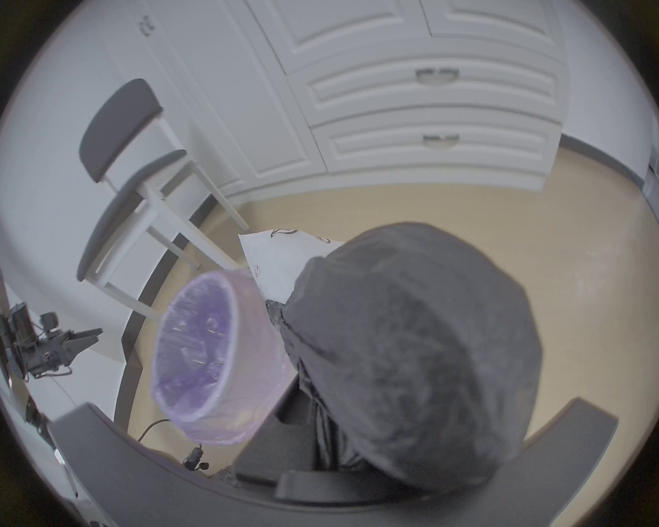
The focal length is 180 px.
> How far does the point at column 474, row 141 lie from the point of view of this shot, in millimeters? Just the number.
354
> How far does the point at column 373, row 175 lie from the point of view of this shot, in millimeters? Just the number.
605
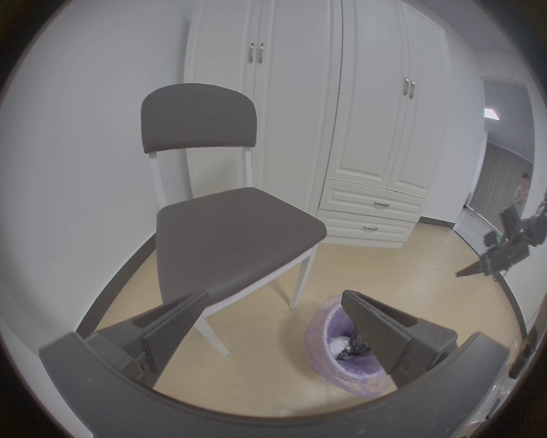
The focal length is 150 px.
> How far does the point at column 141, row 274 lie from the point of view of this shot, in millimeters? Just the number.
619
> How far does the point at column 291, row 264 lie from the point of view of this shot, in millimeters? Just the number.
348
